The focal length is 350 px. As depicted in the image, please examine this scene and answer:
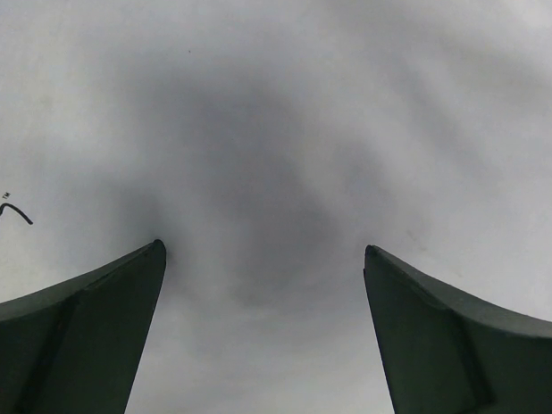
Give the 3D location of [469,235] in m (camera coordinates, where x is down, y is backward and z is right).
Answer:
(0.016, -0.186, 0.104)

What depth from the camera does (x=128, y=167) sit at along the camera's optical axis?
136mm

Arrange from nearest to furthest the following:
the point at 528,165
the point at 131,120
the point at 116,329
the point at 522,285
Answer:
the point at 116,329, the point at 131,120, the point at 528,165, the point at 522,285

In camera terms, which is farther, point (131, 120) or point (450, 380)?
point (131, 120)

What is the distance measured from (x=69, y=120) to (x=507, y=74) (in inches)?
7.13

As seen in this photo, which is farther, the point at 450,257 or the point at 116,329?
the point at 450,257

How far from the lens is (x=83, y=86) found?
0.403 feet

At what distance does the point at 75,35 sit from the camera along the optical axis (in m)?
0.117

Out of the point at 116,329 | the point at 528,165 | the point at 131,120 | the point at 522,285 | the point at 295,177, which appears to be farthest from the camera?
the point at 522,285

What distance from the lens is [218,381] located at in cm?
19.2

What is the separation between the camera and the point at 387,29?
0.442 ft

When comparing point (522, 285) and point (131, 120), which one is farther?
point (522, 285)

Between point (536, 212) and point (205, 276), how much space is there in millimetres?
179

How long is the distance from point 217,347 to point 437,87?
0.163 meters

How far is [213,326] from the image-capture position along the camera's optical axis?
0.577 ft

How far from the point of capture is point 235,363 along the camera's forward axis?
0.621ft

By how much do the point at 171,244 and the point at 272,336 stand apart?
0.077m

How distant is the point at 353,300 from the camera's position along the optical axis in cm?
18.8

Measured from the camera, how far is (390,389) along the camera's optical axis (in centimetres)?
11.3

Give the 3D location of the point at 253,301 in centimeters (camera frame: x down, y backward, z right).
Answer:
(4.7, -17.4, -1.1)

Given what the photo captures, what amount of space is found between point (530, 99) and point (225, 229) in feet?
0.498

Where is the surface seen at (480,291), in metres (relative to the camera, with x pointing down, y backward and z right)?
(0.050, -0.205, 0.121)

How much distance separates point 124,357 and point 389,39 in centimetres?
15.0
